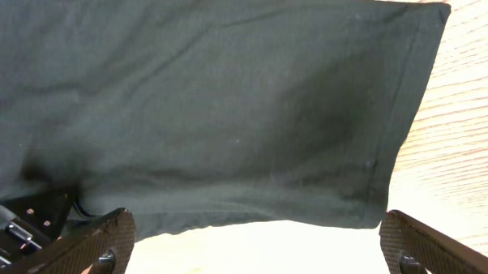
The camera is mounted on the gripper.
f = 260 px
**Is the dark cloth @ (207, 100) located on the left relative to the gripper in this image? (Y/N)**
Y

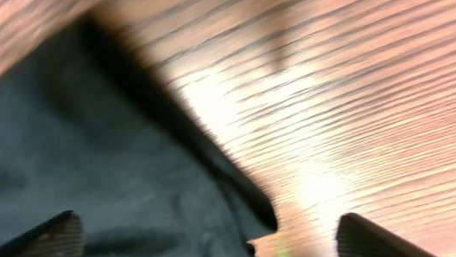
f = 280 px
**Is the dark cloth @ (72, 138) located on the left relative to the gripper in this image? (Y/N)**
Y

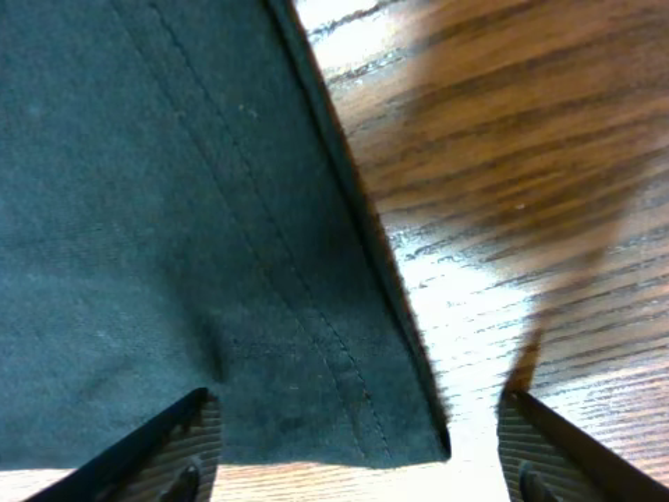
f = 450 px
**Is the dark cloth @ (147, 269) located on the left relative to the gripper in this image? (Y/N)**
Y

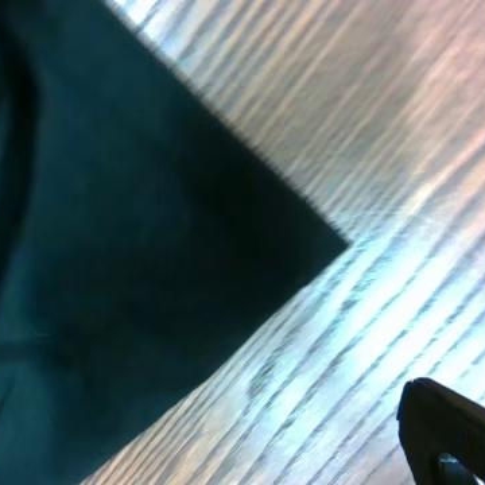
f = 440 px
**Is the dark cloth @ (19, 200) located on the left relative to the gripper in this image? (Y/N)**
Y

